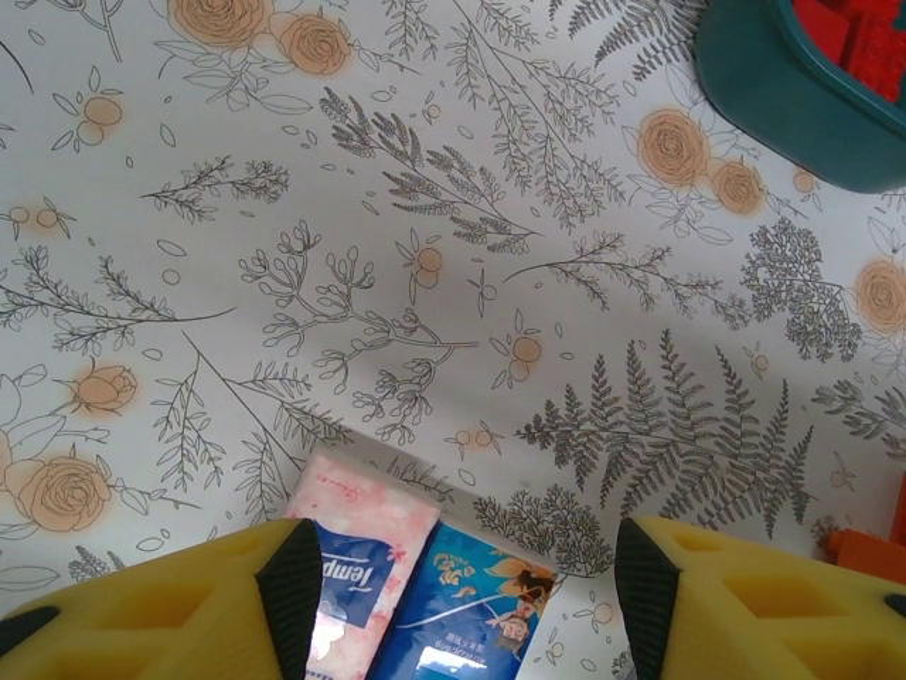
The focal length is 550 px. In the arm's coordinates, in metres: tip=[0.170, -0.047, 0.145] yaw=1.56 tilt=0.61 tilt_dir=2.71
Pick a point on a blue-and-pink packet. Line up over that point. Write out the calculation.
Blue-and-pink packet: at (411, 567)
Where the gripper would land: (377, 461)
Error right in the picture ~ 0.009 m
Error up in the picture ~ -0.036 m
Picture right, in the arm's axes = (cos(yaw), sin(yaw)) = (cos(1.56), sin(1.56)) = (0.011, 1.000)
Picture up, in the arm's axes = (-sin(yaw), cos(yaw)) = (-1.000, 0.011)
Move = error right * picture right + error up * picture up = 0.009 * (0.011, 1.000) + (-0.036) * (-1.000, 0.011) = (0.036, 0.009) m
Goal = tip + move = (0.170, -0.047) + (0.036, 0.009) = (0.206, -0.038) m
Distance to move = sqrt(0.036**2 + 0.009**2) = 0.037 m
Already lined up (within 0.02 m)? 0.037 >= 0.02, so no
